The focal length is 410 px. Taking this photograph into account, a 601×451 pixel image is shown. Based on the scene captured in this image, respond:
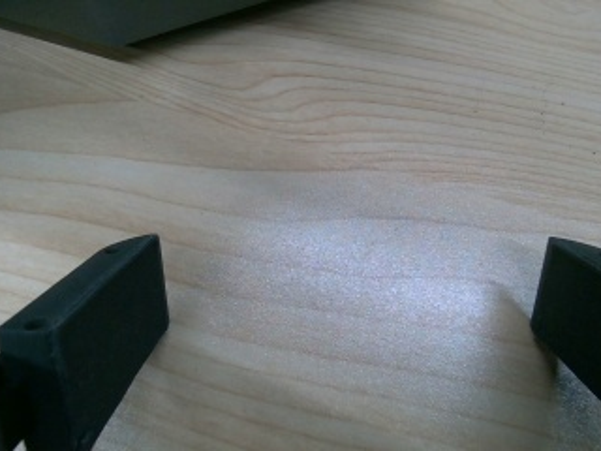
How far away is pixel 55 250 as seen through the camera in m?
0.067

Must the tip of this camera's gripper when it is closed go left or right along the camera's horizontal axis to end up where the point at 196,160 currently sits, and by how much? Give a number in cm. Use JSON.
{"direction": "left", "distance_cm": 3.1}

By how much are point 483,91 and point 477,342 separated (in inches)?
2.08

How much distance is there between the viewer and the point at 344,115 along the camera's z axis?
0.080m

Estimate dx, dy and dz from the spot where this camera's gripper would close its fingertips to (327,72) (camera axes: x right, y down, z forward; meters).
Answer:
(-0.007, -0.039, -0.026)

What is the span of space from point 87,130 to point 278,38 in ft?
0.146

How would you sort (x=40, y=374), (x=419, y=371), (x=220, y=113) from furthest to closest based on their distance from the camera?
1. (x=220, y=113)
2. (x=419, y=371)
3. (x=40, y=374)

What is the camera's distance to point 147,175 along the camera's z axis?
0.074 m

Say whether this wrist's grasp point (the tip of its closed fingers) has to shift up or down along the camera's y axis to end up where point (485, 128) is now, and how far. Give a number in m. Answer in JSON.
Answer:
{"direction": "up", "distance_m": 0.025}

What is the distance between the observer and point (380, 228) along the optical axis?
0.224 feet

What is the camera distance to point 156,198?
71 mm

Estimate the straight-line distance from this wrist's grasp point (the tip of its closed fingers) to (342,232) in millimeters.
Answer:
45

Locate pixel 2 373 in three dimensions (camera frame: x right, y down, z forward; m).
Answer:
(-0.026, 0.013, 0.036)

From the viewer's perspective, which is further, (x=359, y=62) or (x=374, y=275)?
(x=359, y=62)

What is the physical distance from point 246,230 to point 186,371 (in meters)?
0.023

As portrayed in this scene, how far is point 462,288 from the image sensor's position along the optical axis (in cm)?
6.3

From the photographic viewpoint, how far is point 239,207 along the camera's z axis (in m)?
0.070

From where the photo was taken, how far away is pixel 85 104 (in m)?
0.082

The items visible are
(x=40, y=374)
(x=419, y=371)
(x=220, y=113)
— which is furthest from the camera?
(x=220, y=113)

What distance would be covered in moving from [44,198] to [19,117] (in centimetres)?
2.1

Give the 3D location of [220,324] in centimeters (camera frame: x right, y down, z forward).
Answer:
(-1.2, 1.5, 6.1)

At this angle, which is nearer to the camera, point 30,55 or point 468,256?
point 468,256

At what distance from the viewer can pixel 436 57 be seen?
8.8 centimetres

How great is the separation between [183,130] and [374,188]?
38mm

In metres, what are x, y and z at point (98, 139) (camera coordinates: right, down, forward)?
(-0.038, -0.016, 0.078)
